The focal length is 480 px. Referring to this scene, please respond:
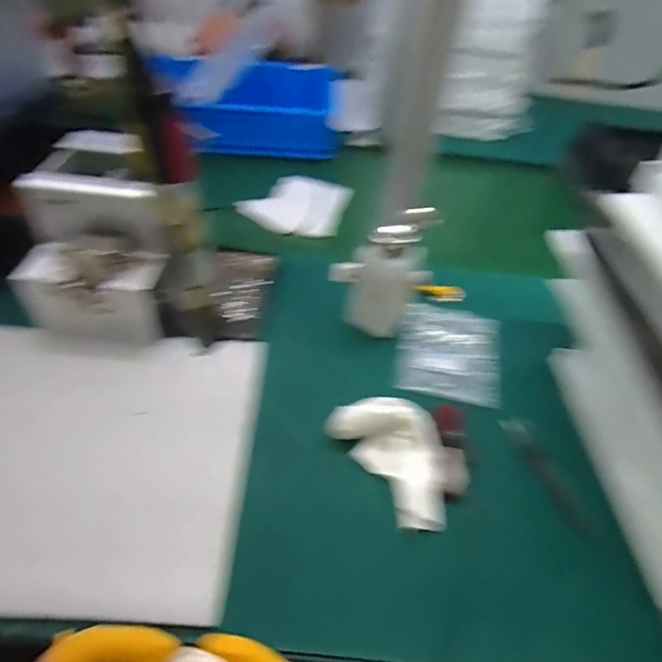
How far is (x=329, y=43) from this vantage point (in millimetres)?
888

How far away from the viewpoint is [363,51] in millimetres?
909

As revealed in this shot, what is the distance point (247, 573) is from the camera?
40.8 cm

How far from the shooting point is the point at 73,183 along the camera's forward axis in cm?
43.7

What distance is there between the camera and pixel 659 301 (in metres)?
0.352

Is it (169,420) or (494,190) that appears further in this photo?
(494,190)

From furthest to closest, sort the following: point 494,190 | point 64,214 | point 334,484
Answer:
point 494,190, point 64,214, point 334,484

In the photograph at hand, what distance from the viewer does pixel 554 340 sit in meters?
0.545

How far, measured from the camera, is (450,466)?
0.424 m

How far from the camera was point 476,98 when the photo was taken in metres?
0.847

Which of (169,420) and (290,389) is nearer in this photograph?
(169,420)

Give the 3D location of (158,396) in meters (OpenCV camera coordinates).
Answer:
(-0.164, 0.062, 0.456)

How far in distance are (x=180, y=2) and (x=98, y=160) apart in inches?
16.83

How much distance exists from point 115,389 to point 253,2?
0.642 metres

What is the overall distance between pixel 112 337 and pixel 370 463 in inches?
11.52

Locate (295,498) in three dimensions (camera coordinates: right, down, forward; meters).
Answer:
(-0.031, 0.149, 0.427)

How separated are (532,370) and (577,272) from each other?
0.376ft

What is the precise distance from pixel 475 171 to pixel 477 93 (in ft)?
0.601

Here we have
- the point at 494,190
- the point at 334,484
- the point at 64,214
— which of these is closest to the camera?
the point at 334,484

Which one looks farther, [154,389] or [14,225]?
[14,225]

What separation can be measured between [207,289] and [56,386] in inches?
7.84

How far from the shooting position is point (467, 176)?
0.761 metres

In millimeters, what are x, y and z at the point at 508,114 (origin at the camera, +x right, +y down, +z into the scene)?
(338, -411, 910)
